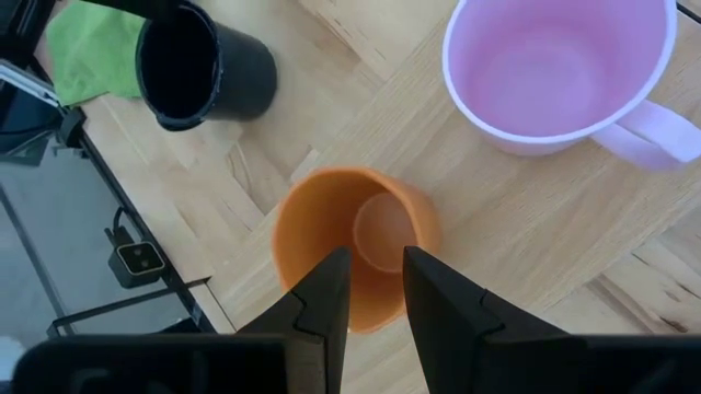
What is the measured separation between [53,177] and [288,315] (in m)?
2.638

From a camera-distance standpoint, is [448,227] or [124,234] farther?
[124,234]

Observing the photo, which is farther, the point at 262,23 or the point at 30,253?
the point at 30,253

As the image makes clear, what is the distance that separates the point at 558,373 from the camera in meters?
0.043

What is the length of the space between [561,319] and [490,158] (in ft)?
0.446

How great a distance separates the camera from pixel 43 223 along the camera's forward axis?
2118 millimetres

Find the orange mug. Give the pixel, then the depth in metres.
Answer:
(356, 234), 0.272 metres

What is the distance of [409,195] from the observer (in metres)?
0.183

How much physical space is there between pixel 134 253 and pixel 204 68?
0.756 feet

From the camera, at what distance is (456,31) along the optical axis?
167 mm

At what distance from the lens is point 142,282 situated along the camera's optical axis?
41.0cm

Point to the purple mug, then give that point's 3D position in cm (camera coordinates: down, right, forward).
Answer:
(559, 66), at (-8.2, 13.0, 21.6)

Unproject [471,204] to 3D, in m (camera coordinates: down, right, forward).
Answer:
(0.003, 0.085, 0.246)

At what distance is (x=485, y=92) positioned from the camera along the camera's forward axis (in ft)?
0.755

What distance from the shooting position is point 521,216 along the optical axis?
0.233 metres

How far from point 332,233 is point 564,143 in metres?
0.149

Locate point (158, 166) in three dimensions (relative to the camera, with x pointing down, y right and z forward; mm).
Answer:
(-41, -240, 444)

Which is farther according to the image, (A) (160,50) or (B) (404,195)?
(A) (160,50)

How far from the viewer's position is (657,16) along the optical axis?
13.6 cm
